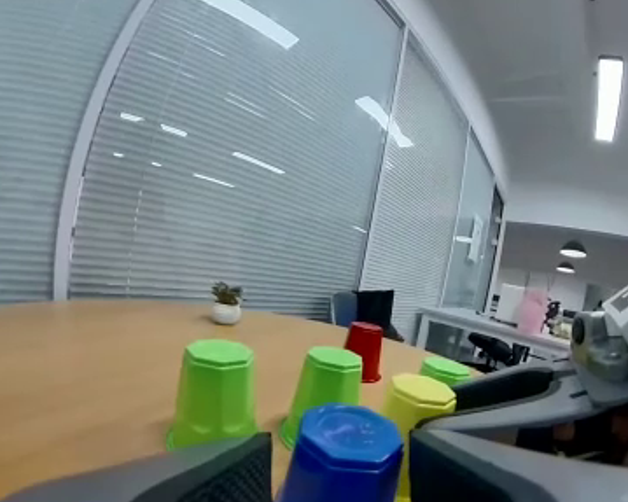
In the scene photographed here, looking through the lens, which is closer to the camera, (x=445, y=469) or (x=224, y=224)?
(x=445, y=469)

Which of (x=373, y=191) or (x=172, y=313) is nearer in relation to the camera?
(x=172, y=313)

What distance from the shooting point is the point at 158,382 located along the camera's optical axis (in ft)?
0.805

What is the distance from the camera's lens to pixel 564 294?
11.387 feet

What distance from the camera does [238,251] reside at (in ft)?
2.739

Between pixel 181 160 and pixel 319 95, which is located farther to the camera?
pixel 319 95

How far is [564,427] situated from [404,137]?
5.103ft

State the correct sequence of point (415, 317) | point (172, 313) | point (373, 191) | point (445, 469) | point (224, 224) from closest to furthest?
point (445, 469) → point (172, 313) → point (224, 224) → point (373, 191) → point (415, 317)

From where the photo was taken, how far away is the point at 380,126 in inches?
49.43

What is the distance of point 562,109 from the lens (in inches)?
94.21

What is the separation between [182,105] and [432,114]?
1.550 metres

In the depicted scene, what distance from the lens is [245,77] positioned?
2.632 ft

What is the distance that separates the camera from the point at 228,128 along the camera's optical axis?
78.8 cm

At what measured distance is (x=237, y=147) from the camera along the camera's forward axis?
31.89 inches

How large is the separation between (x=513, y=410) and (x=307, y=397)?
0.143 meters

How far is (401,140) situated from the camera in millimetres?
1375

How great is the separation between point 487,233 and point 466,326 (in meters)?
1.879

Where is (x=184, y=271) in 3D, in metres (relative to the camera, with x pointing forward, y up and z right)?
(0.726, -0.049, -0.367)

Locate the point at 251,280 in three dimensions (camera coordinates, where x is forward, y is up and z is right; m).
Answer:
(0.866, -0.094, -0.208)

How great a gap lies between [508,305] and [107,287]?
206.0cm

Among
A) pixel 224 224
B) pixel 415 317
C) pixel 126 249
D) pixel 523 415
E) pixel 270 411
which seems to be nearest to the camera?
pixel 523 415

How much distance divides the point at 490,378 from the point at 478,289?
323.4 centimetres

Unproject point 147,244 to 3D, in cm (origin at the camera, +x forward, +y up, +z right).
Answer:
(65.9, 3.2, -43.5)
